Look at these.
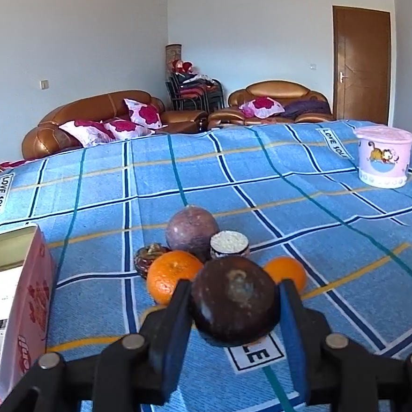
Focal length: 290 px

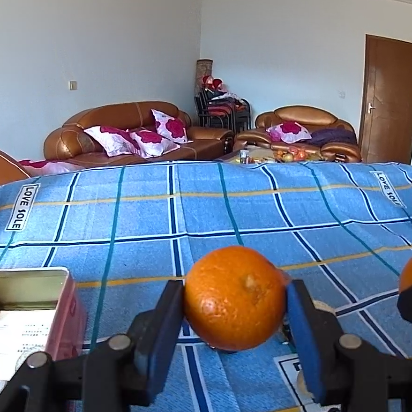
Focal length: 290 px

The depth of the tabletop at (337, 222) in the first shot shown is 31.3 centimeters.
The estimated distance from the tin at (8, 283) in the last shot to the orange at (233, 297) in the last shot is 22.5 centimeters.
